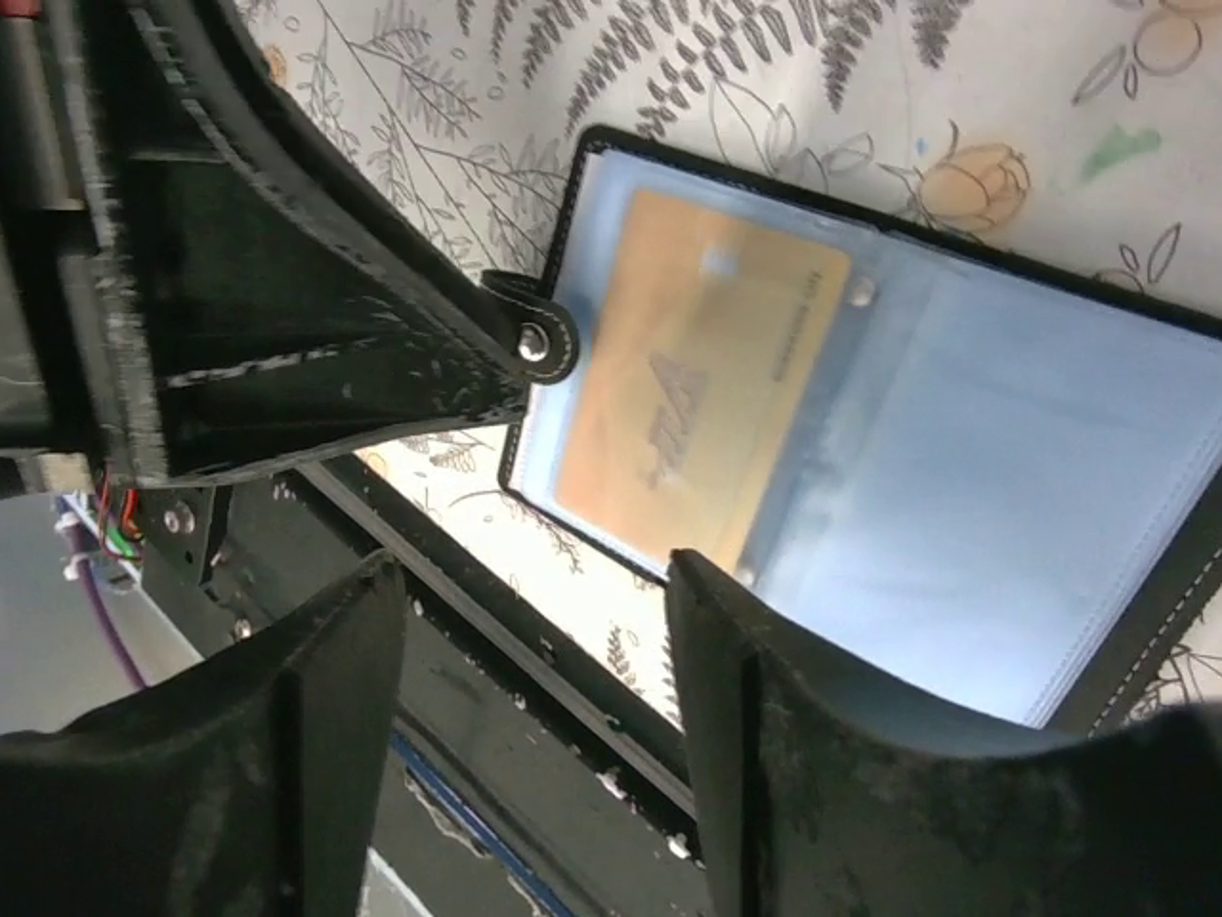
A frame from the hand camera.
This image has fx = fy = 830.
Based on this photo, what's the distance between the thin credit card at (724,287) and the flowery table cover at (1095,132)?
Approximately 7.2cm.
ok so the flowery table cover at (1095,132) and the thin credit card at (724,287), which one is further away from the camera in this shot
The thin credit card.
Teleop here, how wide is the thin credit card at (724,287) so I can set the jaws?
Approximately 5.3cm.
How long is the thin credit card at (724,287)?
Approximately 8.6cm.
